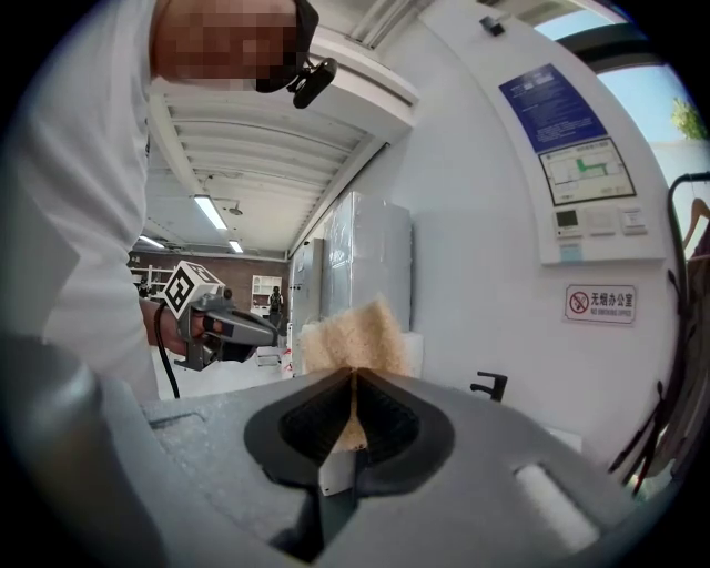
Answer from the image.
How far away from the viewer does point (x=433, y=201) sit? 80.4 centimeters.
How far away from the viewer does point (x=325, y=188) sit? 219.5 centimeters.
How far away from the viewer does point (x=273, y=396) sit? 6.2 centimeters.
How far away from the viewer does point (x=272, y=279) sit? 543.9 centimeters.
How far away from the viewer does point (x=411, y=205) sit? 94.9 centimeters.
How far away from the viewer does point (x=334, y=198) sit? 209.6 centimeters.
